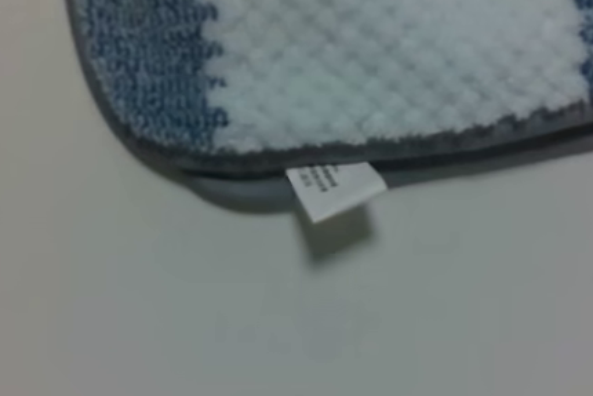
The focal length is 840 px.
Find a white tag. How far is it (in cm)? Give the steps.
Pixel: (335, 189)
Endpoints: (297, 198), (371, 167)
Apparent size = √((371 - 297)² + (198 - 167)²) = 80 px
Actual size ≈ 2.0 cm
Distance from the camera = focal length × actual size / apparent size = 840 × 2.0 / 80 = 21.0 cm
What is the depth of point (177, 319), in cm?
21.8
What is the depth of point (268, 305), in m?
0.220
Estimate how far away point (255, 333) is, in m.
0.220
